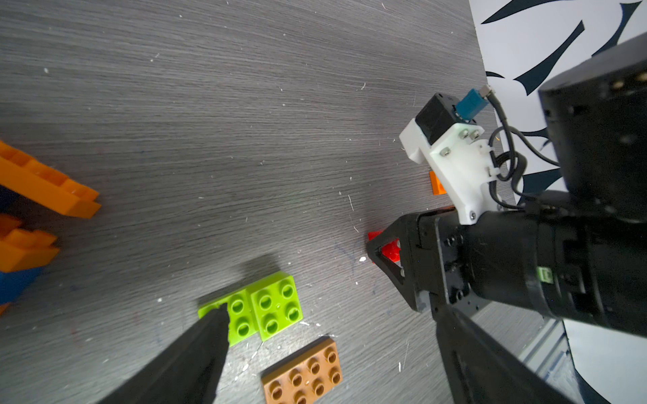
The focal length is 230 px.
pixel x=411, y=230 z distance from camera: 15.4 centimeters
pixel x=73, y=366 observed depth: 12.7 centimeters
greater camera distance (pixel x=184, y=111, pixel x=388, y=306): pixel x=388, y=306
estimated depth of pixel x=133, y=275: 14.6 centimeters
